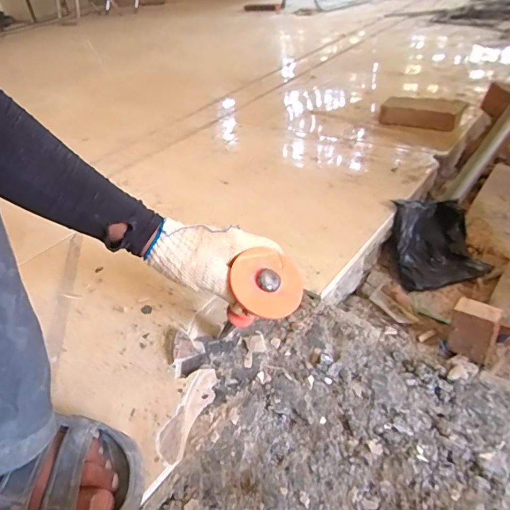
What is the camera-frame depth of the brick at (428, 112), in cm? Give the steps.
Opposite edges: (379, 110), (461, 117)
Actual span across the line of sight ~ 19.6 cm
Apparent span = sqrt((461 - 379)**2 + (117 - 110)**2) = 82 px
Focal length ~ 410 px
Depth = focal length * actual span / apparent span = 410 * 19.6 / 82 = 98.0 cm
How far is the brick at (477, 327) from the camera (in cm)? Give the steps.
Opposite edges: (482, 302), (464, 357)
Actual span across the line of sight ~ 7.7 cm
Apparent span = sqrt((482 - 464)**2 + (357 - 302)**2) = 58 px
Depth = focal length * actual span / apparent span = 410 * 7.7 / 58 = 54.4 cm
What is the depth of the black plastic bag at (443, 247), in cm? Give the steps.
Opposite edges: (394, 266), (492, 266)
Actual span across the line of sight ~ 16.6 cm
Apparent span = 492 - 394 = 98 px
Depth = focal length * actual span / apparent span = 410 * 16.6 / 98 = 69.4 cm
